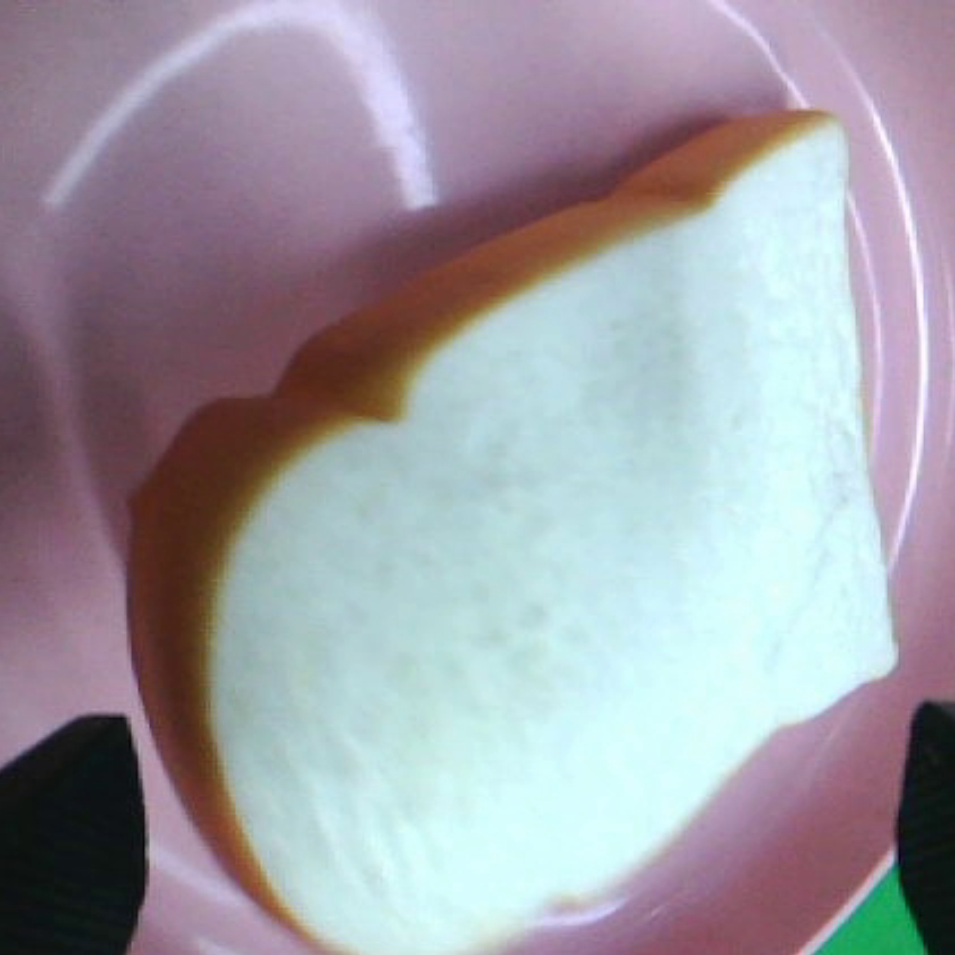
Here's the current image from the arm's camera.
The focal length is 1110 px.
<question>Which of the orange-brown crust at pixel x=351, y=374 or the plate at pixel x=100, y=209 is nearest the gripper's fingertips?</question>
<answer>The orange-brown crust</answer>
